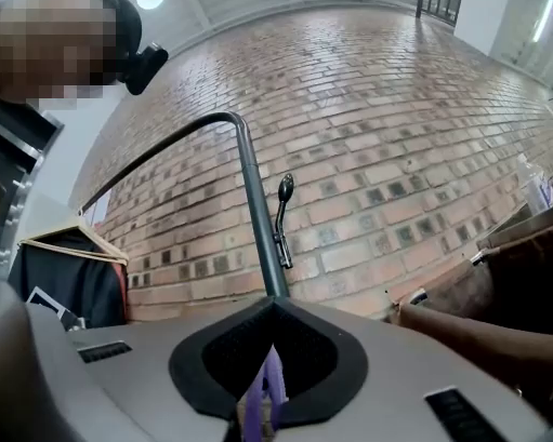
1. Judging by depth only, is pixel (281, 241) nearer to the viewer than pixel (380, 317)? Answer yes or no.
Yes.
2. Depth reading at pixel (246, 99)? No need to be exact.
About 68 centimetres.
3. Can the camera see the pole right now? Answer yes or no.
Yes.
